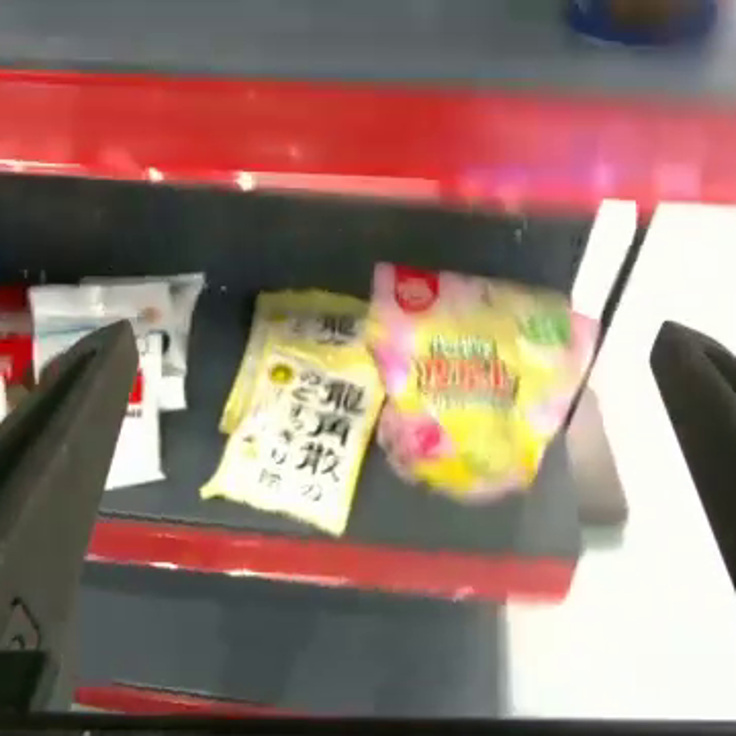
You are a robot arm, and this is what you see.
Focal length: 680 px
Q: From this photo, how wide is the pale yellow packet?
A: 0.116 meters.
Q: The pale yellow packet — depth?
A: 0.654 meters.
